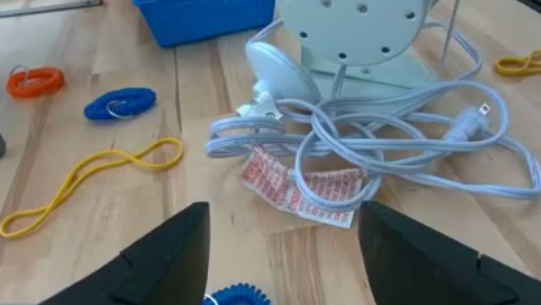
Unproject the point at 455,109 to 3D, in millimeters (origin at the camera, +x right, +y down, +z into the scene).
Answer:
(141, -33, 331)

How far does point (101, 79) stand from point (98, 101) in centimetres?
5.2

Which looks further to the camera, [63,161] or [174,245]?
[63,161]

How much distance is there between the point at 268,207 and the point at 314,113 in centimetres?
6.7

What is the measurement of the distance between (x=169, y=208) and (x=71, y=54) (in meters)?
0.278

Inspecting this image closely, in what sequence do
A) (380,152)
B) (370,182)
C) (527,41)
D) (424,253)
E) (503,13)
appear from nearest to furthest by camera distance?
(424,253) → (370,182) → (380,152) → (527,41) → (503,13)

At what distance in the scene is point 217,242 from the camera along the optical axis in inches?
10.10

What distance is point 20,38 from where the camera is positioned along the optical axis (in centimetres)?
50.1

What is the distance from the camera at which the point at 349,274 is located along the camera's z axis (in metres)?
0.236

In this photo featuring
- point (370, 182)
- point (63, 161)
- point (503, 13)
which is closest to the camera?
point (370, 182)

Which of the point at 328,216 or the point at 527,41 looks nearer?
the point at 328,216

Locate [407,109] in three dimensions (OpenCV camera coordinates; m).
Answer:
(0.099, -0.031, 0.312)

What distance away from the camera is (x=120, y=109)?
35.4cm

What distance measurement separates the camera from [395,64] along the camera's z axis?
36.8cm

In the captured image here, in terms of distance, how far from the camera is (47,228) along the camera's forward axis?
27.3 centimetres

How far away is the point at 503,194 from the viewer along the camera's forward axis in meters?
0.255

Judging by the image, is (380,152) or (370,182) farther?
(380,152)

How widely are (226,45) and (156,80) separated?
87mm

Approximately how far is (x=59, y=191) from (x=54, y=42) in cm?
27.0

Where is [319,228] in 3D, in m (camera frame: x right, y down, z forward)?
(0.029, 0.046, 0.259)

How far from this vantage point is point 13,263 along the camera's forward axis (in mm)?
254

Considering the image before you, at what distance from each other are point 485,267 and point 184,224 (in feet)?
0.186

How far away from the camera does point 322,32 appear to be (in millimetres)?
266
